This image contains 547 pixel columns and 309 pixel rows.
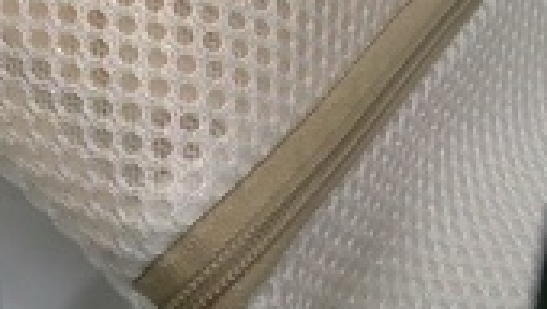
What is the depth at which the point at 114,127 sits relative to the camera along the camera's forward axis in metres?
0.101

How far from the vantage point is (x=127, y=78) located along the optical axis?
104 mm

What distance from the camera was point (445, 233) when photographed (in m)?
0.150

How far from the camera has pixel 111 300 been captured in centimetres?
12.8

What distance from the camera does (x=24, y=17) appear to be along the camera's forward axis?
10.1 cm

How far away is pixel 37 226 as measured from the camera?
0.124 m

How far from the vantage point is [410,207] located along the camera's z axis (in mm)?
151

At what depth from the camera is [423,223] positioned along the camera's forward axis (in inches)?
5.90

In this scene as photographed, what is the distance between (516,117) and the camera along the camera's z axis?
0.178 metres

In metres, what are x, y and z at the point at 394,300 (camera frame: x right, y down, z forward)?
(0.023, 0.028, 0.135)

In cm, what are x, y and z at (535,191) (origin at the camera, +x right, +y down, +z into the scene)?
(5.9, 0.9, 16.8)
